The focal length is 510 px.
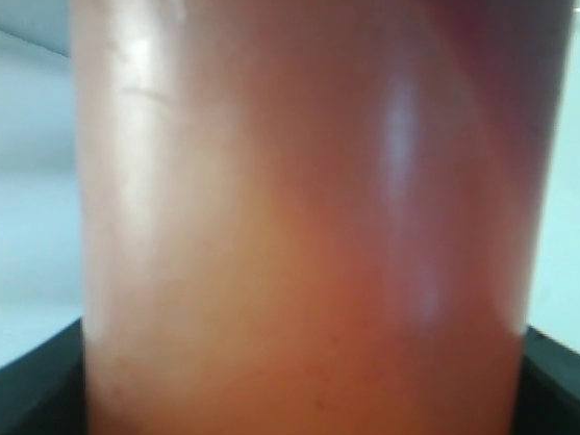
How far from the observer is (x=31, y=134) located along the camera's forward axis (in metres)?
0.711

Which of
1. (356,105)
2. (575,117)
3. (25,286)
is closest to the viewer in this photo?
(356,105)

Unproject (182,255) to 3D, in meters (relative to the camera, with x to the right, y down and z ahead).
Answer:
(-0.013, 0.005, 0.062)

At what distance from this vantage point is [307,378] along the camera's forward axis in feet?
0.203

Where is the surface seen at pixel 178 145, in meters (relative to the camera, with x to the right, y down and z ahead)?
(-0.013, -0.008, 0.060)

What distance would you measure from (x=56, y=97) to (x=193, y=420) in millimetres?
759

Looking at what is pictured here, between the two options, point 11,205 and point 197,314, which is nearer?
point 197,314

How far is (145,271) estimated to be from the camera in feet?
0.212

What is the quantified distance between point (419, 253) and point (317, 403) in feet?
0.071

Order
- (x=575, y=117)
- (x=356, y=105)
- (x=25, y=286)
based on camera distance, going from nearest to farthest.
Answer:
(x=356, y=105) < (x=575, y=117) < (x=25, y=286)

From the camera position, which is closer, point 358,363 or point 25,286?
point 358,363

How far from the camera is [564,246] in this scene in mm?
320

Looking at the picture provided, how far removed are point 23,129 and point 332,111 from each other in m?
0.756

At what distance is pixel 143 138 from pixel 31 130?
74.2cm

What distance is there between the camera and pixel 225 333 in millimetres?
62

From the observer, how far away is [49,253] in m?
0.717

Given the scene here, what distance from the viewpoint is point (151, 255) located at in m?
0.064

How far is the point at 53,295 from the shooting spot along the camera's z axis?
715mm

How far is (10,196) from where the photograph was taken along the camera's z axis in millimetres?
695

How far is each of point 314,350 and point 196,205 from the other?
2.2 centimetres

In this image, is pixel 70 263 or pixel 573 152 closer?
pixel 573 152

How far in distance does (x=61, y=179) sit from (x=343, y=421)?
0.750m

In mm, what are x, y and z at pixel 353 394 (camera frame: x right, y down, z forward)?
(8, 21, 63)
